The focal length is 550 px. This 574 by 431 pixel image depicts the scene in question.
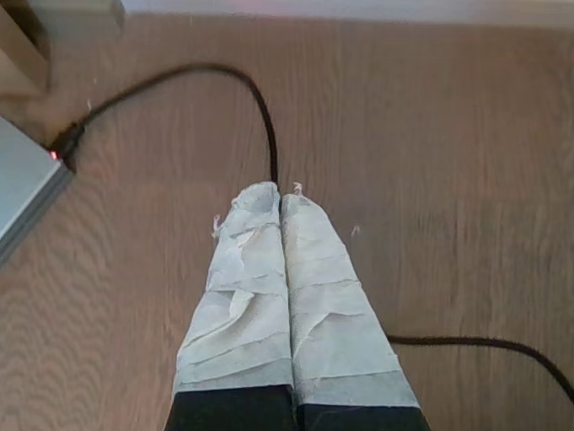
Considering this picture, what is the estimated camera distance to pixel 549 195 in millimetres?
698

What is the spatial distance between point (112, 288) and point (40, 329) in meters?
0.099

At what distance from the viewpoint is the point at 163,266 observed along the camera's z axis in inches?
25.55

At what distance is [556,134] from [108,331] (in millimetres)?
593

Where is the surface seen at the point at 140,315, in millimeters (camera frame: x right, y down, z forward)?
(-175, 119, 637)

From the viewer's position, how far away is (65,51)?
68.7 centimetres

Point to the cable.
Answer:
(269, 127)

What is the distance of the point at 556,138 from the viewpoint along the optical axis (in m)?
0.711

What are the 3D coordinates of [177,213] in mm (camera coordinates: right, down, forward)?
(-135, -2, 661)

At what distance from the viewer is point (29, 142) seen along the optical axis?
1.980ft

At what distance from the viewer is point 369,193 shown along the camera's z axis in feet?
2.243

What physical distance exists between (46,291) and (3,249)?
7.2 cm

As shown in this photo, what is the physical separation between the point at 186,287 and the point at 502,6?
0.509m

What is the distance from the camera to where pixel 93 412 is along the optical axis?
2.013 feet

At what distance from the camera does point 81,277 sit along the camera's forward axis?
63.9cm
